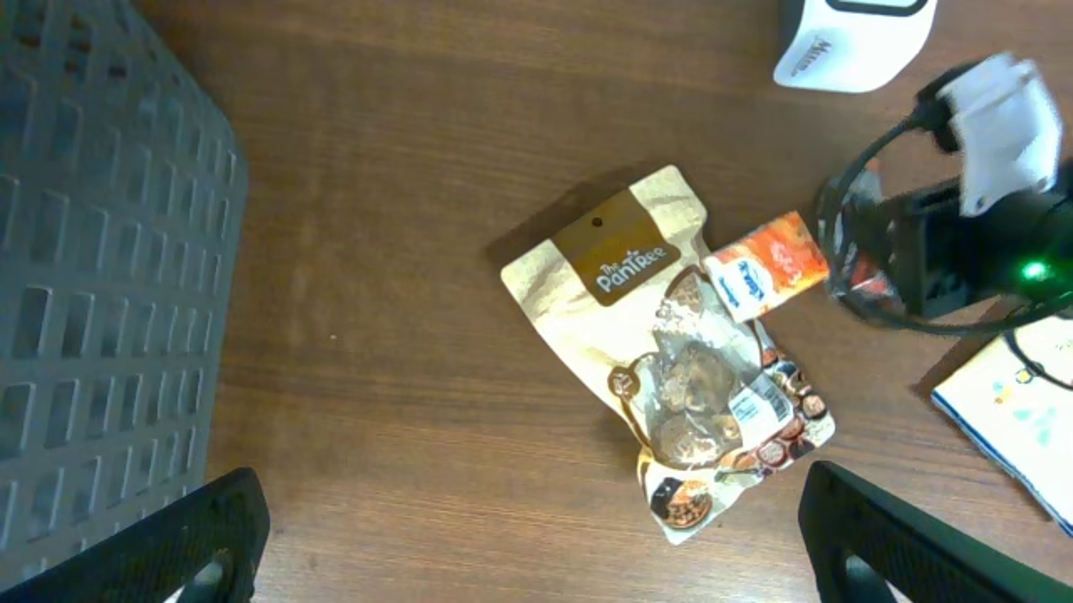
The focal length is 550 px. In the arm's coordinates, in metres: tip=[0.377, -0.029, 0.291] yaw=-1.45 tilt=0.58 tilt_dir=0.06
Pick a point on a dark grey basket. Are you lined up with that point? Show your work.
Dark grey basket: pixel (121, 158)
Going straight down, the gripper lands at: (519, 401)
Gap right in the image ≈ -0.187 m
Gap up in the image ≈ 0.117 m
Image right, in the arm's axes = (cos(yaw), sin(yaw)) = (cos(-1.45), sin(-1.45)) = (0.121, -0.993)
Image up, in the arm's axes = (-sin(yaw), cos(yaw)) = (0.993, 0.121)
Move = gap right × image right + gap up × image up = -0.187 × (0.121, -0.993) + 0.117 × (0.993, 0.121) = (0.094, 0.200) m
Goal = tip + move = (0.377, -0.029) + (0.094, 0.200) = (0.471, 0.171) m
Distance to move = √(0.094² + 0.200²) = 0.221 m
Lined up (within 0.02 m)? 0.221 ≥ 0.02, so no
